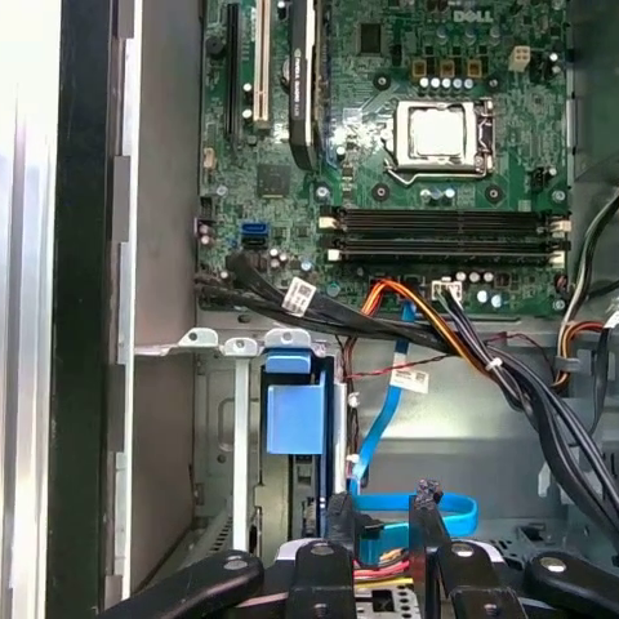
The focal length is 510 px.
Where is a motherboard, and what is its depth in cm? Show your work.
Pixel: (384, 138)
Opposite edges: (201, 159), (566, 159)
Apparent size = 566 - 201 = 365 px
Physical size ≈ 24.2 cm
Depth = focal length · physical size / apparent size = 510 · 24.2 / 365 = 33.8 cm
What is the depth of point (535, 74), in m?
0.34
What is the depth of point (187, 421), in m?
0.33
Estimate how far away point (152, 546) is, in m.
0.26
